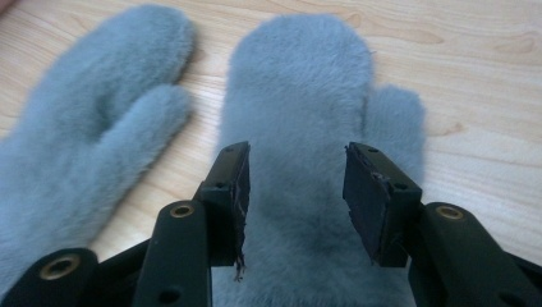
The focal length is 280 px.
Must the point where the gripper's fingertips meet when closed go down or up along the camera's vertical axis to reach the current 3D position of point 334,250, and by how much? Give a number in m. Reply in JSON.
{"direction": "down", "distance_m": 0.030}

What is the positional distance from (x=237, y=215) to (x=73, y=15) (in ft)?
0.872

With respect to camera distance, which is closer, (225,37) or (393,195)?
(393,195)

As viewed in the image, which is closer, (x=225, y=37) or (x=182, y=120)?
(x=182, y=120)

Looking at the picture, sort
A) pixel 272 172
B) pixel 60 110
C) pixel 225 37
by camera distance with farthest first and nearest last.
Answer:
pixel 225 37 → pixel 60 110 → pixel 272 172

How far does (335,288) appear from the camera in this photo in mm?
98

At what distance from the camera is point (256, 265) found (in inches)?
4.23

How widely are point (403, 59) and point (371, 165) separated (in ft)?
0.393

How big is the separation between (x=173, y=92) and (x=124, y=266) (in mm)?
122

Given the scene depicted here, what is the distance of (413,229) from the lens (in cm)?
7.1

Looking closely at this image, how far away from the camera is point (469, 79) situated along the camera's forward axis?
0.161 metres

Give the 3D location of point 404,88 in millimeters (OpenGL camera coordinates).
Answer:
(80, 38, -164)

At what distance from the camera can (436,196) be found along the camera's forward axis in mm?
139

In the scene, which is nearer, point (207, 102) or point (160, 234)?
point (160, 234)

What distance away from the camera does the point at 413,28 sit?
0.181 m

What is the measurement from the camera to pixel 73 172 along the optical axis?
5.63 inches

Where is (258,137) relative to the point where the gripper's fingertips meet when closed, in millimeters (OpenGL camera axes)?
(-15, 15, -31)

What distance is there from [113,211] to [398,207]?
0.154 meters

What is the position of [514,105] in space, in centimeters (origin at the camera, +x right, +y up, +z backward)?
(13.4, 2.6, -15.1)

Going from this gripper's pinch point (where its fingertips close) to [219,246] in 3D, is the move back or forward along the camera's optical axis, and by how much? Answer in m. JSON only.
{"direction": "back", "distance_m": 0.035}

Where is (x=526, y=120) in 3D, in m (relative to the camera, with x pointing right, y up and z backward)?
(0.136, 0.017, -0.147)

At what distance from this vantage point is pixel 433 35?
0.580 ft

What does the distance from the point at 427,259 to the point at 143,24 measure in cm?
20.1

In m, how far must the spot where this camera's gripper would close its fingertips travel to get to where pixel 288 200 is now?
0.016

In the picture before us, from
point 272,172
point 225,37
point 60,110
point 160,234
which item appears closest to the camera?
point 160,234

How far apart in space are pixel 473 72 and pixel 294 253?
0.494 ft

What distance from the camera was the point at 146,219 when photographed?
0.156 metres
